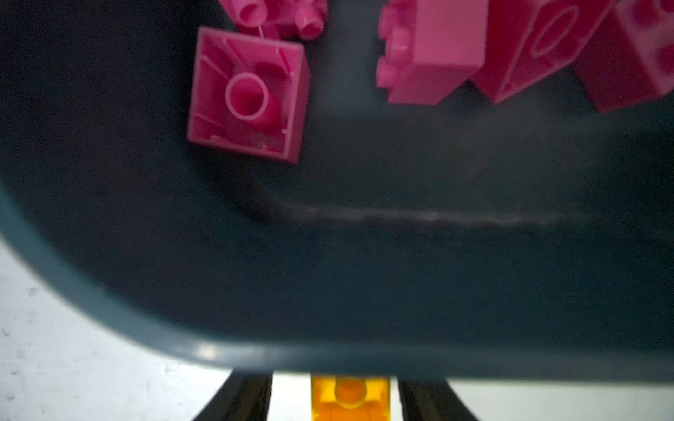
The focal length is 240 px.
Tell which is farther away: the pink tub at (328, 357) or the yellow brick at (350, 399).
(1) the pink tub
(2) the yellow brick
2
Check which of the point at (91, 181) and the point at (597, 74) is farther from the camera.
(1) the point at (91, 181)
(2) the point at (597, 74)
2
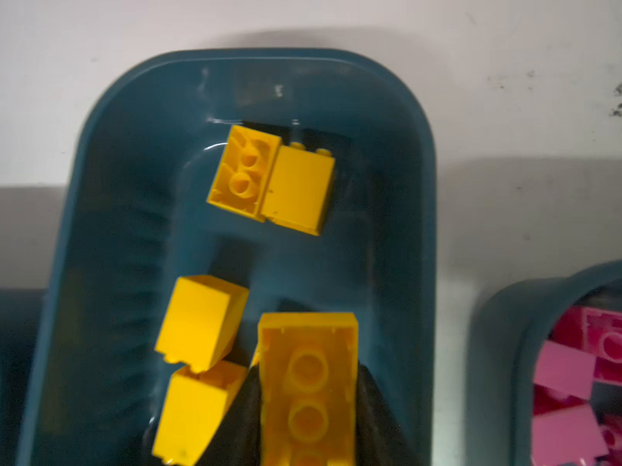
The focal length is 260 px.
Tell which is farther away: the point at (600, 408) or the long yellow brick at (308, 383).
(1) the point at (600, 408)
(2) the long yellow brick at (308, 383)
1
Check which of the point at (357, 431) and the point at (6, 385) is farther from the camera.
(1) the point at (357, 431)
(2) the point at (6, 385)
2
